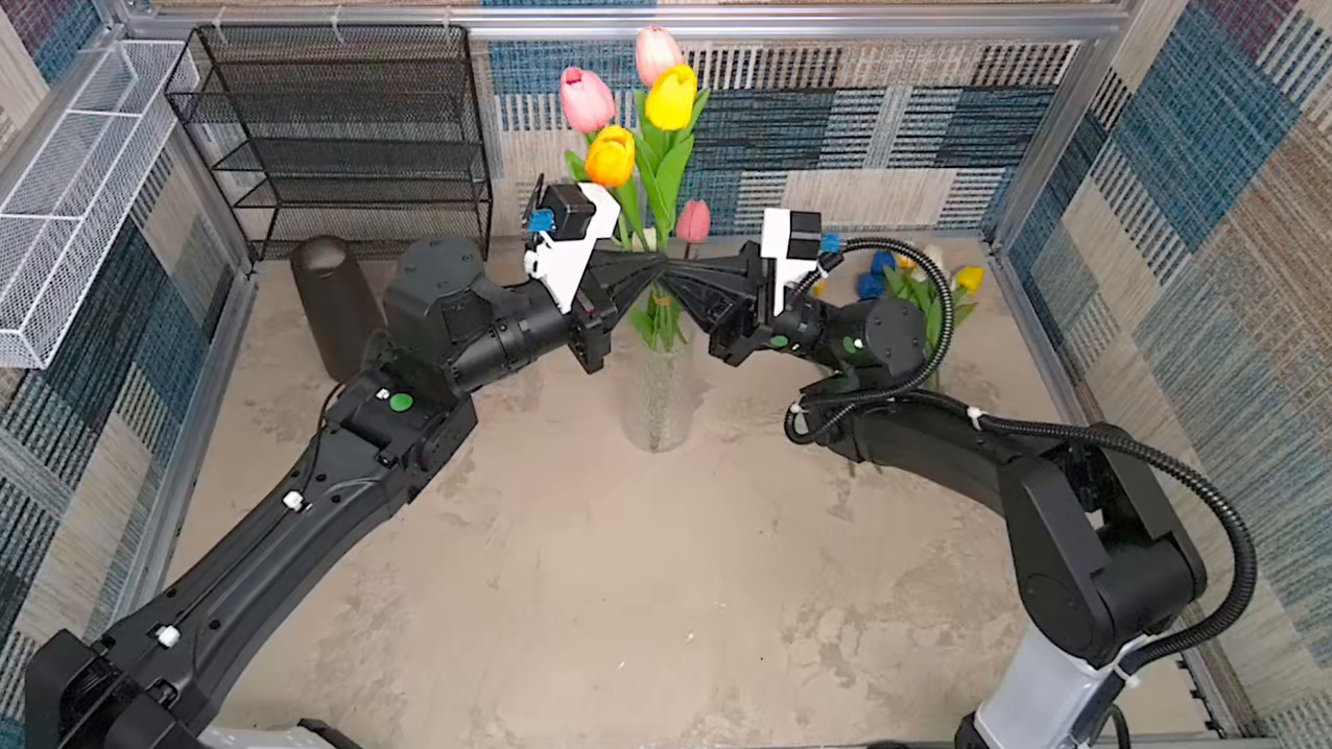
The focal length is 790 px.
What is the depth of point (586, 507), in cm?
95.1
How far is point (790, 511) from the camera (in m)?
0.951
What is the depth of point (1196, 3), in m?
0.878
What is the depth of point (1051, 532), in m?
0.489
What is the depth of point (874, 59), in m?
1.061
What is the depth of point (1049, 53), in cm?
105.5
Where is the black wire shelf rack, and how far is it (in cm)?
(366, 138), 113.0 cm
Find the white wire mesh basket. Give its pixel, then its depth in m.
(6, 297), 0.714 m
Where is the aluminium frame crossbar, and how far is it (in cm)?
(1097, 22), 99.2 cm
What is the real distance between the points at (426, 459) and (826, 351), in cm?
37.2
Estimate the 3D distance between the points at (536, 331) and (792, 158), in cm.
72.9
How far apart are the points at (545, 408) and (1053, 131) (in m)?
0.810
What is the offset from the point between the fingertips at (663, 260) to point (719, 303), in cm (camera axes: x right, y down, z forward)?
5.5, 3.4, 5.4
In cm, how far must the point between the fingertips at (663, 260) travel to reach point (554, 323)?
11.6
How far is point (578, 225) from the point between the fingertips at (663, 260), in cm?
12.5
